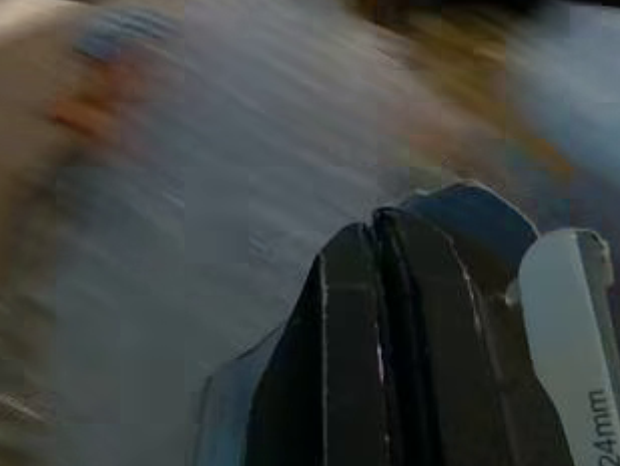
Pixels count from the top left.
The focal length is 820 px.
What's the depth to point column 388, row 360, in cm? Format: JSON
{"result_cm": 7.9}
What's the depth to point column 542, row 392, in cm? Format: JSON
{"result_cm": 7.6}
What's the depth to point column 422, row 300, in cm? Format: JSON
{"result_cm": 8.0}
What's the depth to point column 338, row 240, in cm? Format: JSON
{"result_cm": 9.4}
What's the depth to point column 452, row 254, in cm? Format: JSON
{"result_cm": 8.8}
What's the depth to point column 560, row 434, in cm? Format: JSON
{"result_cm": 7.3}
